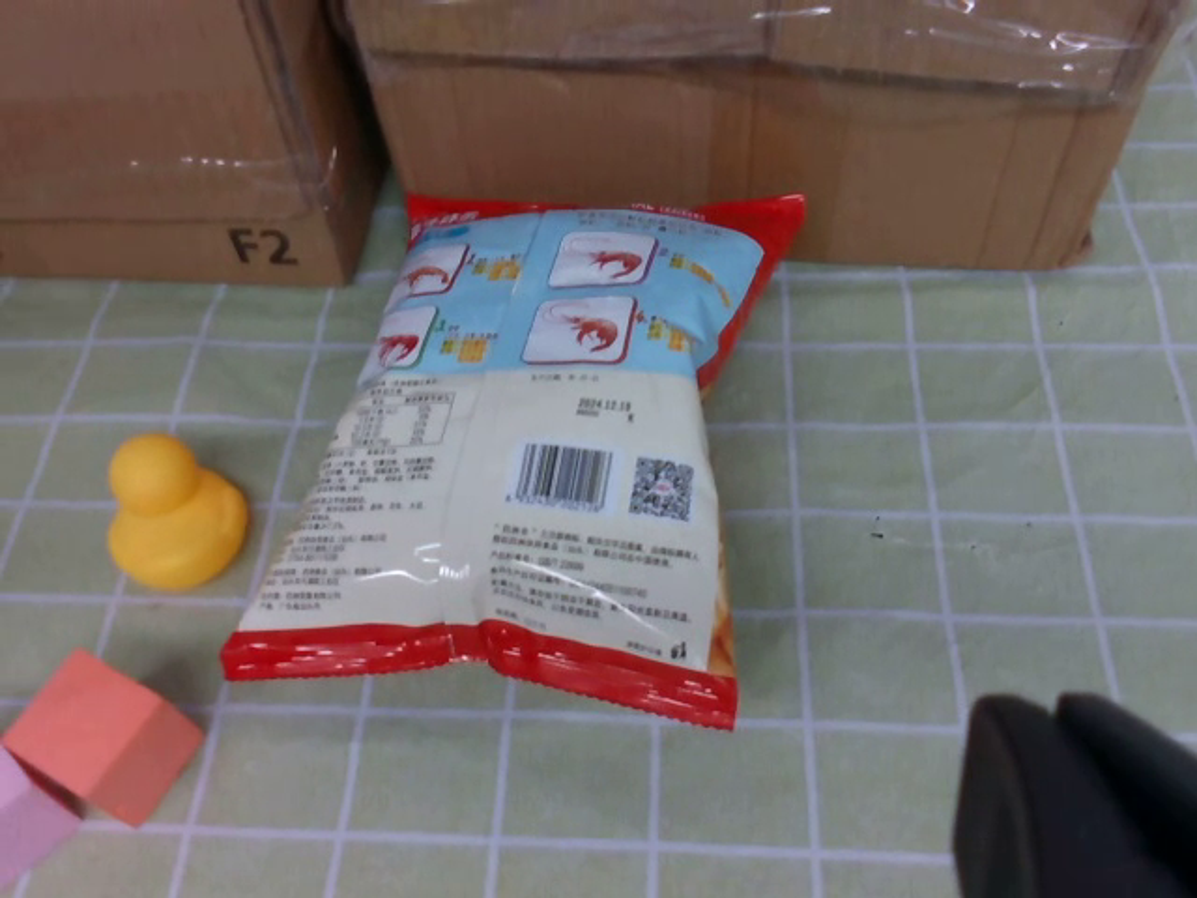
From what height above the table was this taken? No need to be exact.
~35 cm

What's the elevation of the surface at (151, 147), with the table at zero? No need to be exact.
~8 cm

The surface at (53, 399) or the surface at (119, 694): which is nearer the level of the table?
The surface at (53, 399)

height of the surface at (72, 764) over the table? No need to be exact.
~4 cm

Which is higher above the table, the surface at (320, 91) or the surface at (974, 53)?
The surface at (974, 53)

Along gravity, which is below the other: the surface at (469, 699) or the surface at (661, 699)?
The surface at (469, 699)

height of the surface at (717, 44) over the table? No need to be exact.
~11 cm

